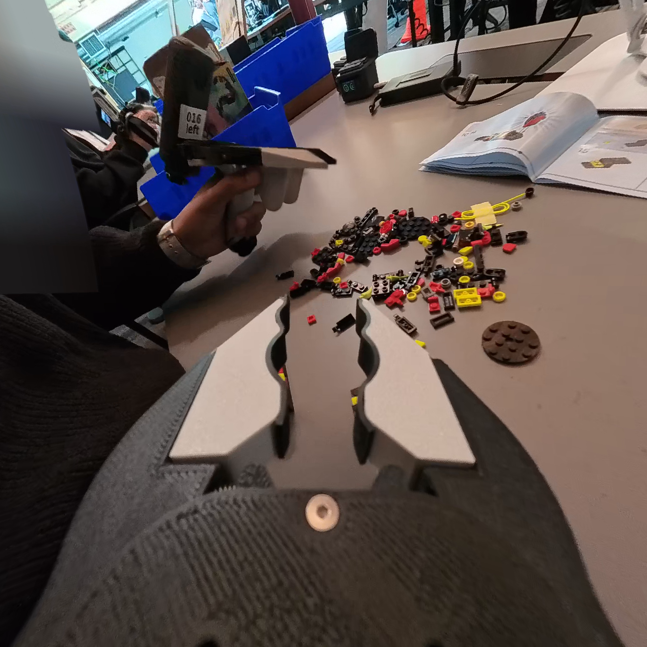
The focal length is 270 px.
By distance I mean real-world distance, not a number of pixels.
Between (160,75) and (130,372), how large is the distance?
556 millimetres

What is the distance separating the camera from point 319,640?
0.121 feet

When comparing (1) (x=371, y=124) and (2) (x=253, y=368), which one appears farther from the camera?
(1) (x=371, y=124)

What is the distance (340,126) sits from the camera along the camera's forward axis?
1.797 feet

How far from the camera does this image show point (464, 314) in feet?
0.685

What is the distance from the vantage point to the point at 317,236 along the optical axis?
0.350m

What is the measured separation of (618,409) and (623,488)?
0.038 m

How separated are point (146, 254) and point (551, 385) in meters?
0.407

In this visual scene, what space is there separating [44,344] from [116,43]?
6.037 meters

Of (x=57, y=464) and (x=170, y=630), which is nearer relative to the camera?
(x=170, y=630)

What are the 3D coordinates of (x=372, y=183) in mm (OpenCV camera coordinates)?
(68, -190, 373)

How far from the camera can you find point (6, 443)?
17.5cm

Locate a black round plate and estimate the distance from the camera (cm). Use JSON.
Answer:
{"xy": [509, 341], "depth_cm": 18.1}

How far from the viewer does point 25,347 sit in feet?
0.716

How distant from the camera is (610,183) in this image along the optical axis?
0.726 feet

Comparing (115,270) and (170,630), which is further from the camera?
(115,270)

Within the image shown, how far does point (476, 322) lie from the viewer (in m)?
0.201

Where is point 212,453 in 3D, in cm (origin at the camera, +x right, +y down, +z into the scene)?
(-2.6, 3.0, 6.3)
